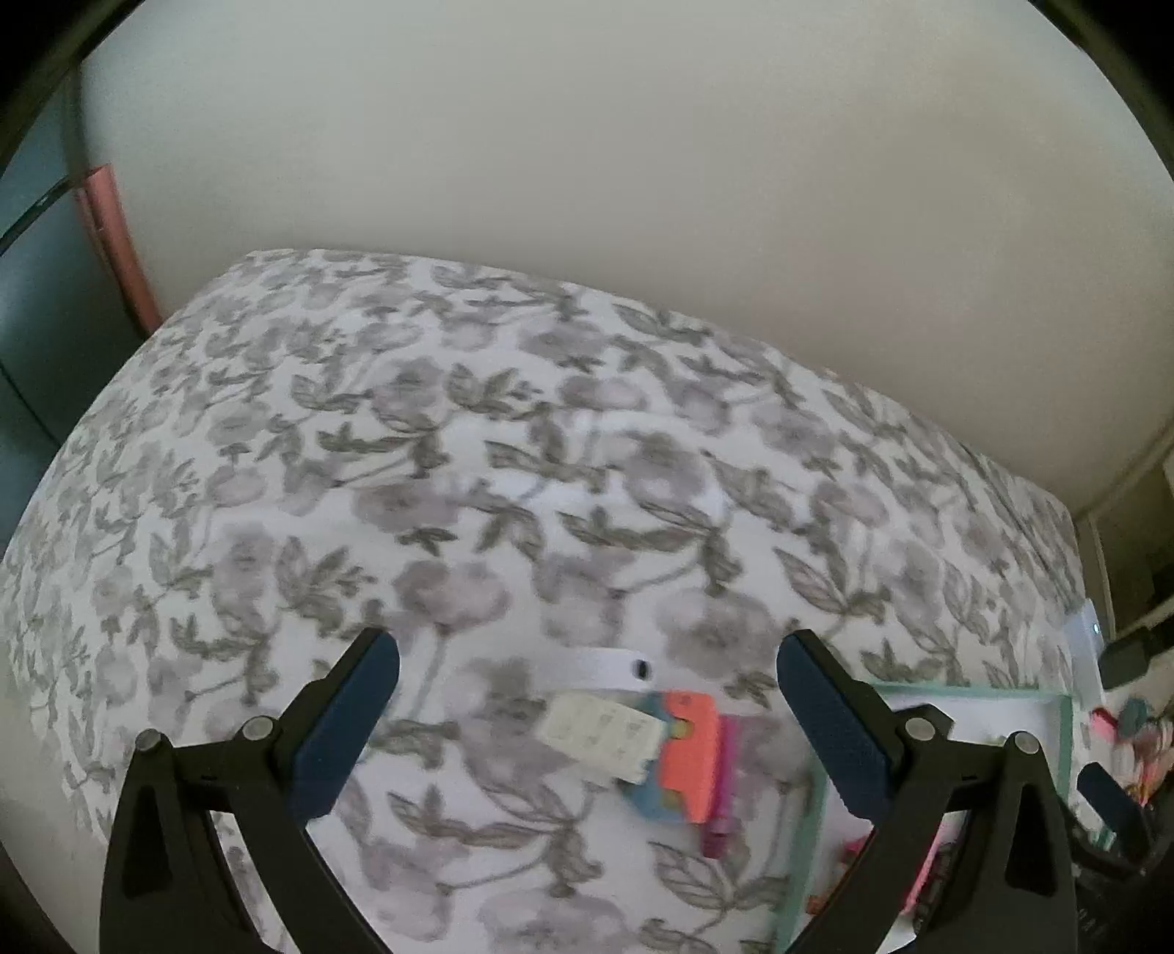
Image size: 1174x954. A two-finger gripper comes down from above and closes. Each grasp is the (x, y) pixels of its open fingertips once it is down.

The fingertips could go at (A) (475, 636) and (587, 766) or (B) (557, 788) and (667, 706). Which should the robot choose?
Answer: B

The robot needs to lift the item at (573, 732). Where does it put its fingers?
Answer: [[542, 651], [662, 777]]

